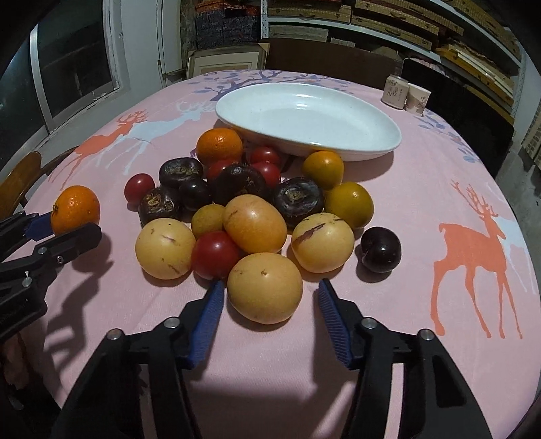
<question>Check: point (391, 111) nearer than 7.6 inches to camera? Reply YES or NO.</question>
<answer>NO</answer>
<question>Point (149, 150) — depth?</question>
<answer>About 9.0 inches</answer>
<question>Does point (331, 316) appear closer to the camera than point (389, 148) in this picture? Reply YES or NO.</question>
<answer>YES</answer>
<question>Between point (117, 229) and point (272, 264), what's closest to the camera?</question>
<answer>Point (272, 264)</answer>
